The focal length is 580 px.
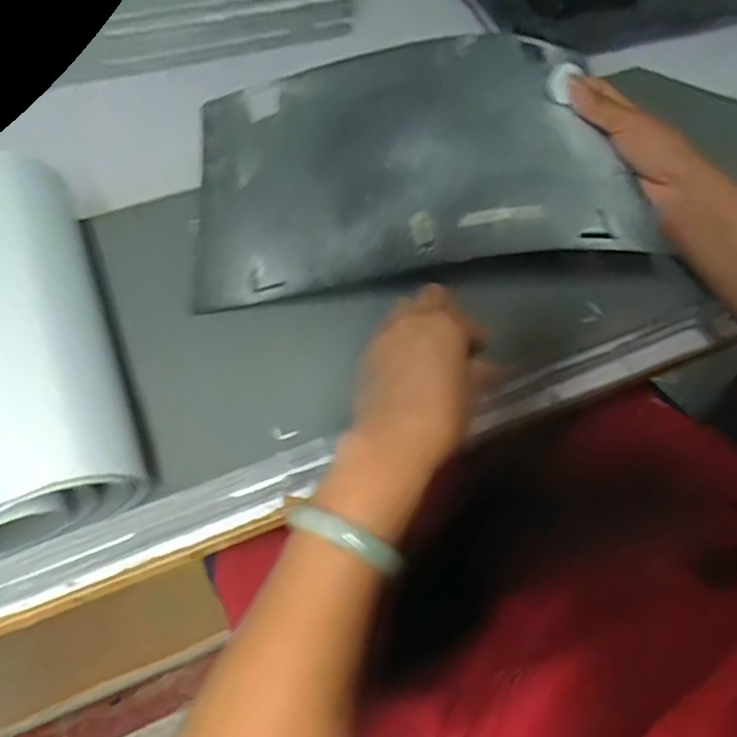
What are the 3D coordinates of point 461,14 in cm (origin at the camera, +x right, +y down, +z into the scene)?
(11.6, -44.2, 72.8)

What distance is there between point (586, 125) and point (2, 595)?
51.4cm

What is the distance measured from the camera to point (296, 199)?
45.2 centimetres

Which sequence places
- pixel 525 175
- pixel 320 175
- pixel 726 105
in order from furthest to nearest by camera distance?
pixel 726 105
pixel 320 175
pixel 525 175

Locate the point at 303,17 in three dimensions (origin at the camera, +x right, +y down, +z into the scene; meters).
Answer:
(-0.072, -0.388, 0.644)

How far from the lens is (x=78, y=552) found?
0.37 m

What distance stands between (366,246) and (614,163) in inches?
7.76

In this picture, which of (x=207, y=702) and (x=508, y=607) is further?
(x=508, y=607)

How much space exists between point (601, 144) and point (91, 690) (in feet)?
3.32

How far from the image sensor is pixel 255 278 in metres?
0.43

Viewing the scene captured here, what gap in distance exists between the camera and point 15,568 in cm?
35.4

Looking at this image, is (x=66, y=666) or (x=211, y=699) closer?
(x=211, y=699)

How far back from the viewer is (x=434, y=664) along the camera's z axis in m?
0.40

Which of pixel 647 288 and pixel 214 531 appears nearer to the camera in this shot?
pixel 214 531

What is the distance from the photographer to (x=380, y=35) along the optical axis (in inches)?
32.94

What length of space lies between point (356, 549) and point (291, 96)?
15.13 inches

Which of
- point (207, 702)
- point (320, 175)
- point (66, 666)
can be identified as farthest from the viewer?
point (66, 666)

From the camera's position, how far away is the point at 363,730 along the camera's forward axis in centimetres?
38.8

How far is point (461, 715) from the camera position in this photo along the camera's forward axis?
0.36 metres

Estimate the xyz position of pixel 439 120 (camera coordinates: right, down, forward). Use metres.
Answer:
(0.054, -0.188, 0.442)

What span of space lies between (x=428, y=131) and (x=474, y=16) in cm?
37.6

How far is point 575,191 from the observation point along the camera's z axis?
16.33 inches

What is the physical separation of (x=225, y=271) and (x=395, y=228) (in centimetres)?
13.0
